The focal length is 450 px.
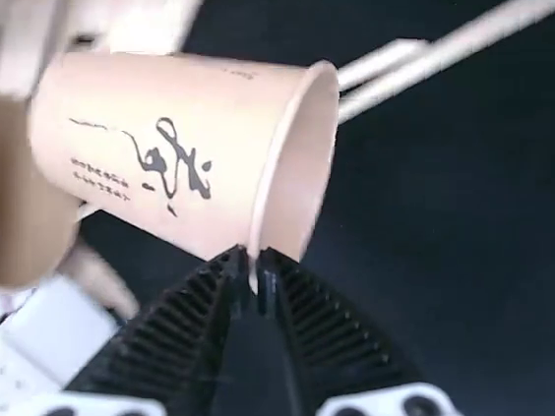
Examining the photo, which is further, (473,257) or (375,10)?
(473,257)

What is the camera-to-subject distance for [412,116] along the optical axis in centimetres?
19.8

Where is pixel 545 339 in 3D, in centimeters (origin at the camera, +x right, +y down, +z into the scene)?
(15.6, 7.6, 26.1)

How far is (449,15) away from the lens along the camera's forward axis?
0.585 feet

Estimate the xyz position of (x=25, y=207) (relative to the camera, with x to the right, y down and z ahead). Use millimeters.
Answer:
(-108, 0, 193)

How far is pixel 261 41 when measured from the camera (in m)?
0.183

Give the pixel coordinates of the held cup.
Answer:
(185, 159)

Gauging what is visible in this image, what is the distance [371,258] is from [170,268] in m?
0.105

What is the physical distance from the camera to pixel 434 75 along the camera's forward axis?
189 millimetres

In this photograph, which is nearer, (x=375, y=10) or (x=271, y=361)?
(x=375, y=10)

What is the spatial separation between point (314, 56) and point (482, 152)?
9.0 centimetres

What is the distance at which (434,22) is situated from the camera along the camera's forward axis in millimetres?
180

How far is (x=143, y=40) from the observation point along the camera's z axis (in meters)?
0.181

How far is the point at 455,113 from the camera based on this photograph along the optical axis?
198mm

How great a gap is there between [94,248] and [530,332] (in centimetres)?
24.6

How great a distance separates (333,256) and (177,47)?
0.124m

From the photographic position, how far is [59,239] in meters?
0.199

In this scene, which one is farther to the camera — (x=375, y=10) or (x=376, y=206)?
(x=376, y=206)
